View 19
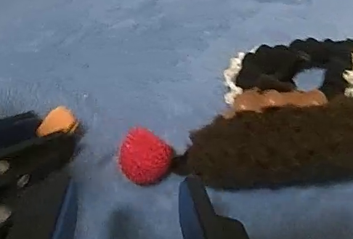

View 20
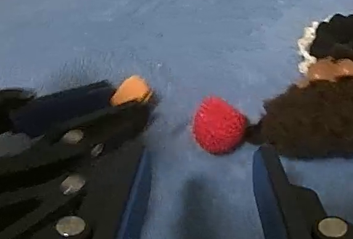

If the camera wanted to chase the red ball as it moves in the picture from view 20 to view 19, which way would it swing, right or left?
left
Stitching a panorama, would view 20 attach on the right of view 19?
no
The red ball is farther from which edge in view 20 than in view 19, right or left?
left
